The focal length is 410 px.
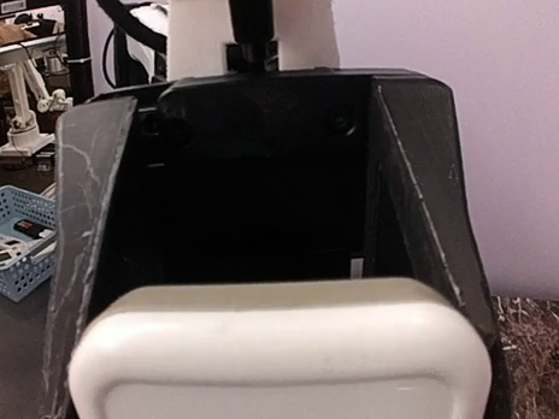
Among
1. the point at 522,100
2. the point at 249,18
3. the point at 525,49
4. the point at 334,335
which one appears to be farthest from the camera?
the point at 522,100

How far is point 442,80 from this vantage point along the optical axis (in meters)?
0.571

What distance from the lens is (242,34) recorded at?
0.330 feet

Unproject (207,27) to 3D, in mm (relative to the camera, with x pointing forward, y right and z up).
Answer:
(112, -21, 54)

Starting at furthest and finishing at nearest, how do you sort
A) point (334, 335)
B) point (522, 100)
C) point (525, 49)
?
1. point (522, 100)
2. point (525, 49)
3. point (334, 335)

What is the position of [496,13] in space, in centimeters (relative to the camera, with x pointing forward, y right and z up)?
(50.8, 31.8, 29.6)

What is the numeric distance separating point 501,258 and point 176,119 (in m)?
0.737

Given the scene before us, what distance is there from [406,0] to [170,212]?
558mm

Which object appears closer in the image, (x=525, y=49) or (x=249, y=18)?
(x=249, y=18)

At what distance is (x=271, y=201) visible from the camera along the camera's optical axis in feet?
0.376

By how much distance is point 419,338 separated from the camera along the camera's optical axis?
0.046m

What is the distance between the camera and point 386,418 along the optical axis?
1.88 inches

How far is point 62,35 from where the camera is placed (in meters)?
0.767

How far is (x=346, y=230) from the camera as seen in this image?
0.390 feet

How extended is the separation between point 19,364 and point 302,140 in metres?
0.600

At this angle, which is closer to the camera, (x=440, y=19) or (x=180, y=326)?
(x=180, y=326)

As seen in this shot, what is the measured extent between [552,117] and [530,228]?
0.206 m

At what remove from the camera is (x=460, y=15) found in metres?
0.522

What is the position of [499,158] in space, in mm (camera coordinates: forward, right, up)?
(608, 358, 89)

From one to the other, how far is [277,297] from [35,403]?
56.6 centimetres

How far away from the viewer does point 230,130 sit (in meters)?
0.103

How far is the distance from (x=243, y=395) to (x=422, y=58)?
61.1 cm

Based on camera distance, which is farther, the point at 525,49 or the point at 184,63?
the point at 525,49
